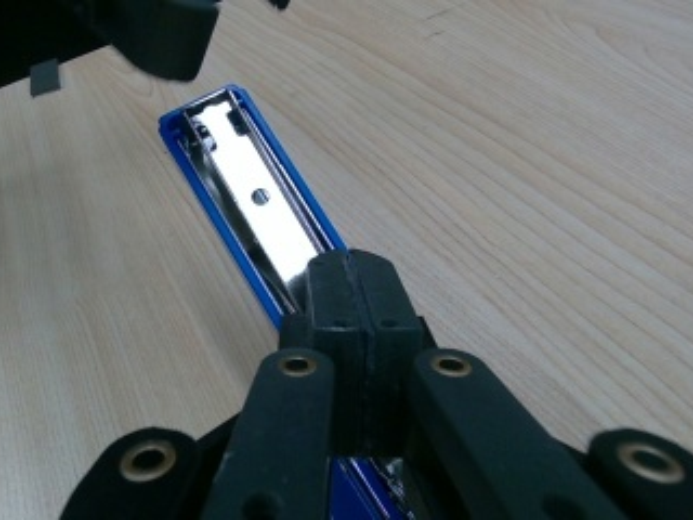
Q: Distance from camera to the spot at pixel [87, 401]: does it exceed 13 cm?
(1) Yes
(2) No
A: (1) Yes
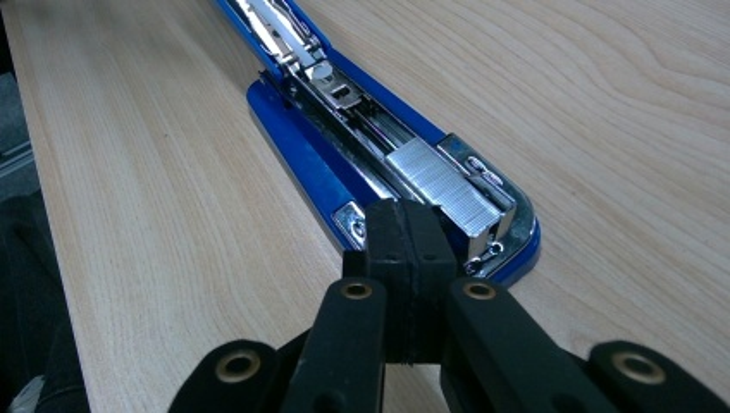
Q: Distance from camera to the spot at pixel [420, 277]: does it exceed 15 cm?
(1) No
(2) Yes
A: (1) No
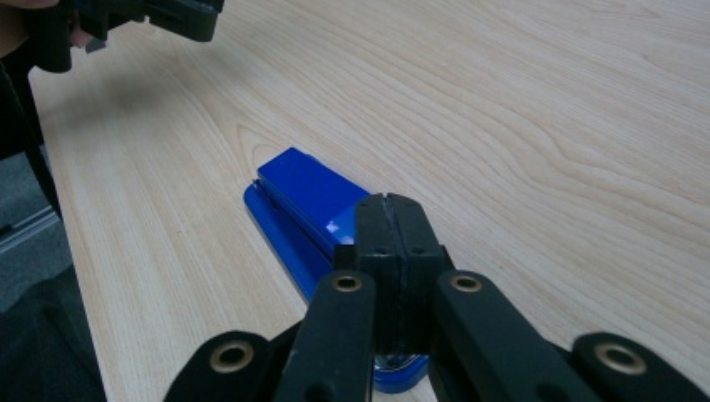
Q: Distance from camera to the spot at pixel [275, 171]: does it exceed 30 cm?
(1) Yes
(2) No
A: (2) No
